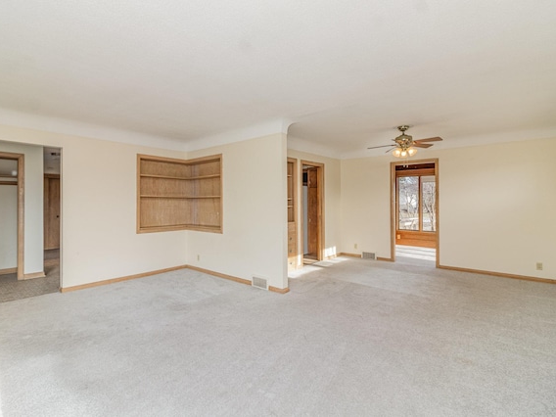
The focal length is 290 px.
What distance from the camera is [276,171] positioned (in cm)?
422

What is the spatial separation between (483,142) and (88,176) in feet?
21.7

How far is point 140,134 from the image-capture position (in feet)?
16.1

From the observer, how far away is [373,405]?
1.87 m

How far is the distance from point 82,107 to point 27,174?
7.54ft

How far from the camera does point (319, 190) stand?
6.49 meters

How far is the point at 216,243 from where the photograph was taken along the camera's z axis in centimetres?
513

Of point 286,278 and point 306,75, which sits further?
point 286,278

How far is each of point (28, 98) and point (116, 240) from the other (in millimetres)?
2309

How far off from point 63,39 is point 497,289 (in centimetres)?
581

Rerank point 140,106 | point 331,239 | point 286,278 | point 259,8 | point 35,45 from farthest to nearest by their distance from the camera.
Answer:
point 331,239
point 286,278
point 140,106
point 35,45
point 259,8

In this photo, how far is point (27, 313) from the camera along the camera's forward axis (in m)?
3.26

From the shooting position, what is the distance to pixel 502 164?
17.0ft

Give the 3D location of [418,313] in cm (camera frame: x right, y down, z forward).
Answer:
(159, 119, 339)

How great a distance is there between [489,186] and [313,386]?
5.02 m

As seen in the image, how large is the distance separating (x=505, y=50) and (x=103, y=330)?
4308mm

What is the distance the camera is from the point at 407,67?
261 cm

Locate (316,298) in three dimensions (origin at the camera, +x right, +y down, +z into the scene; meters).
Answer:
(0.51, 1.19, 3.94)

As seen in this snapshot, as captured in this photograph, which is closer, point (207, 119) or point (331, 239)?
point (207, 119)

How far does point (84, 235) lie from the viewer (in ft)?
14.2

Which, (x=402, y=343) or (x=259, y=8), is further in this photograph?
(x=402, y=343)

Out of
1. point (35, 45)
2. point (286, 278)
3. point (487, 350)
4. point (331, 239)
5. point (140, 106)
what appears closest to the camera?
point (35, 45)

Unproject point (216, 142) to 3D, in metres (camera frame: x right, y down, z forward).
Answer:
(-1.07, -1.15, 5.07)
